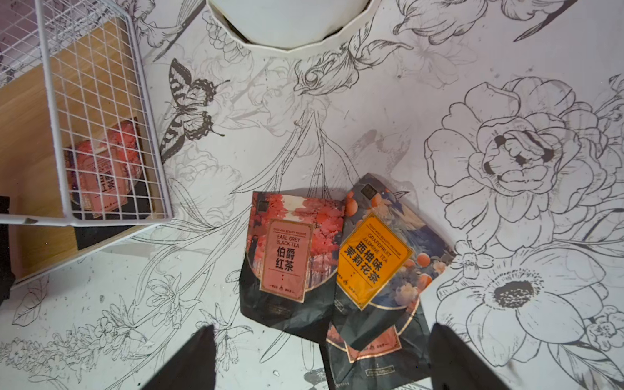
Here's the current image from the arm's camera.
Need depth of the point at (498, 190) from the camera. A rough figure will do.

About 180 mm

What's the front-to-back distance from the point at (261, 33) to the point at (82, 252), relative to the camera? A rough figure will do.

About 63 mm

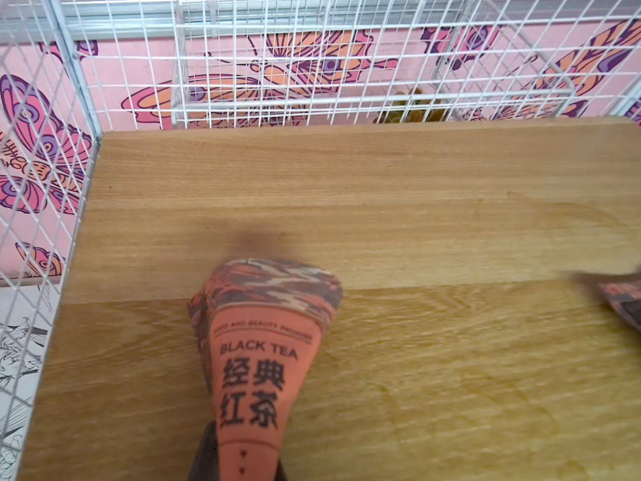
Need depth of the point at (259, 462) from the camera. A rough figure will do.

About 63 mm

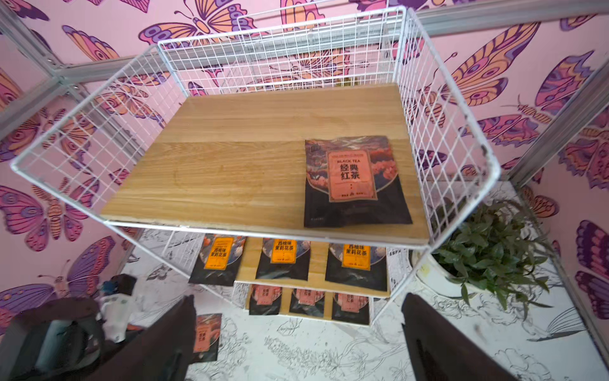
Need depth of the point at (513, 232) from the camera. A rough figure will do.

About 335 mm

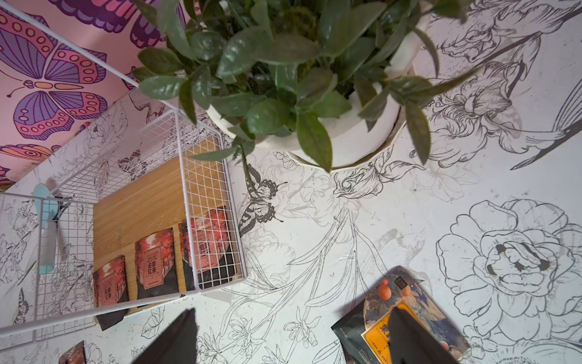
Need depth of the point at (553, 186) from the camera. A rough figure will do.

About 197 mm

